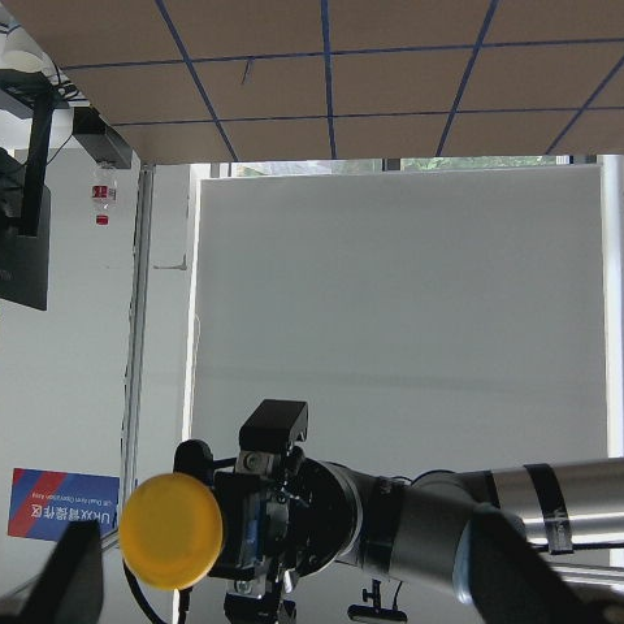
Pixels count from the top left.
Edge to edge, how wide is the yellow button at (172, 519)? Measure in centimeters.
6.3 cm wide.
